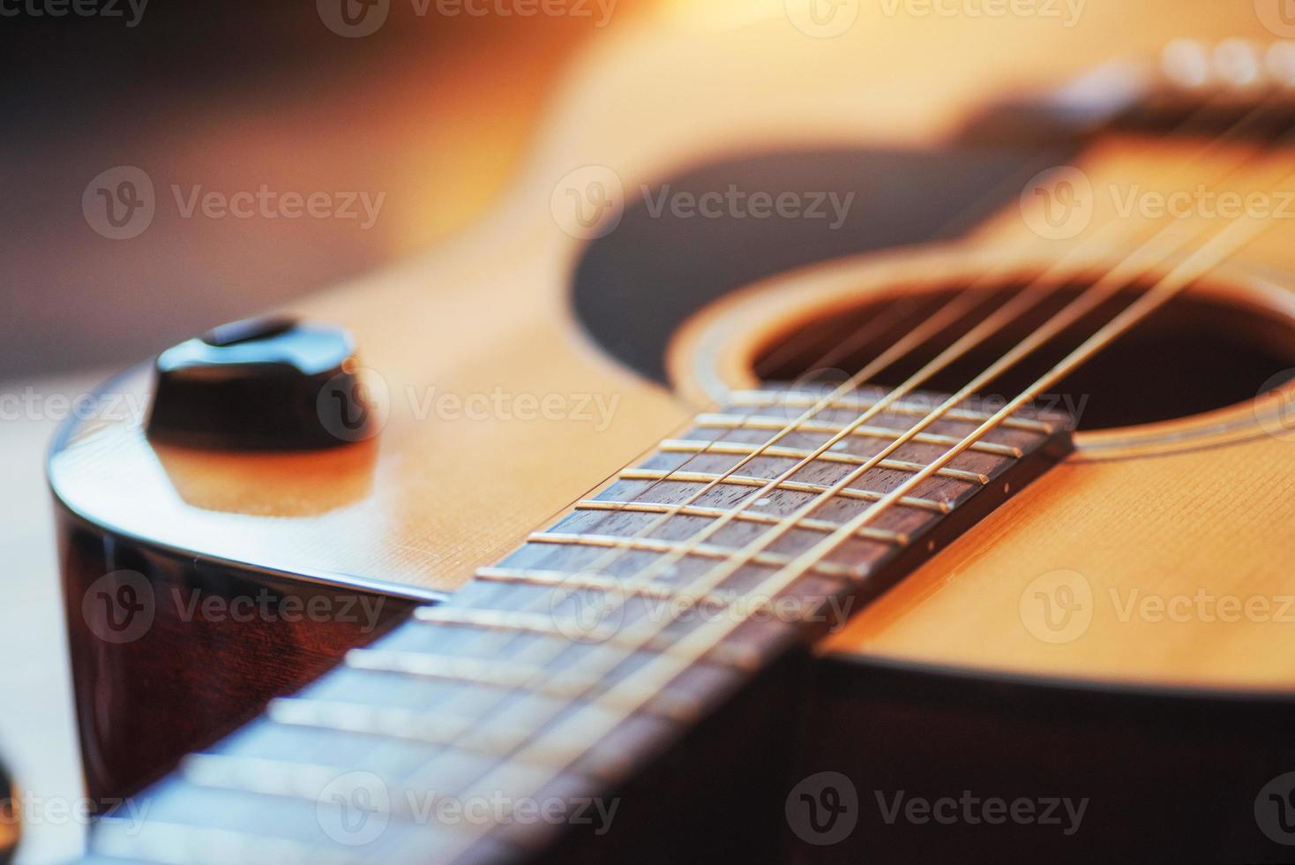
how long is the thing, the black control knob
Reply in plain English.
Approximately 1.2 inches.

